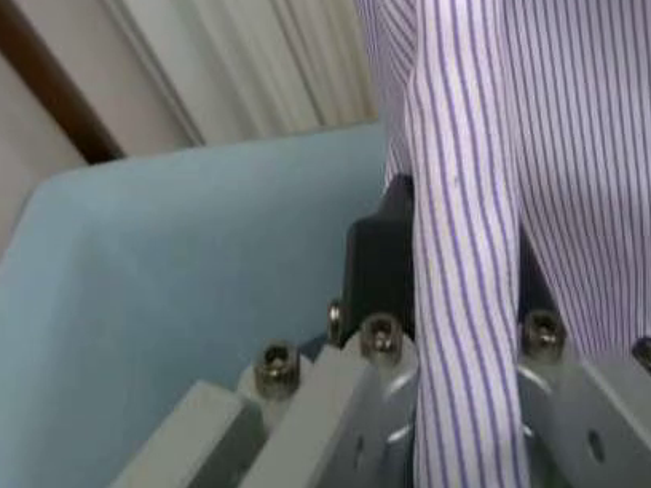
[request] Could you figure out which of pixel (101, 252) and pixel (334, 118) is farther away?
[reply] pixel (334, 118)
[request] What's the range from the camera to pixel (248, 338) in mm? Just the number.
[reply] 795
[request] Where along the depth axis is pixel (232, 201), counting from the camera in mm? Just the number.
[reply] 681
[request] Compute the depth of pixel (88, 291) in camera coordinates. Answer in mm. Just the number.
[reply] 634
